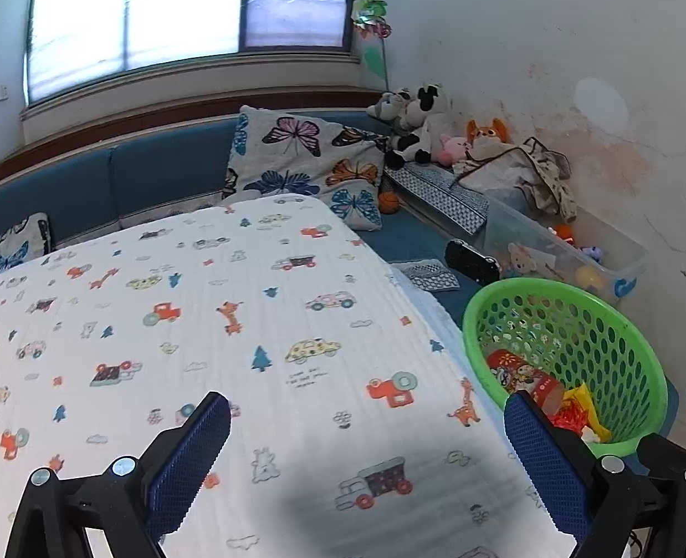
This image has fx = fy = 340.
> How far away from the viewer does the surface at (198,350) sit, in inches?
11.6 inches, roughly.
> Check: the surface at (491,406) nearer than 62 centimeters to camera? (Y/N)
Y
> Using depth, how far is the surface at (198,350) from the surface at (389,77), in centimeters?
Somewhere around 173.1 centimeters.
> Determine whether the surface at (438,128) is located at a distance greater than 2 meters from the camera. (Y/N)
N
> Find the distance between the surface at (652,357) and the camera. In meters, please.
Roughly 0.282 meters from the viewpoint.
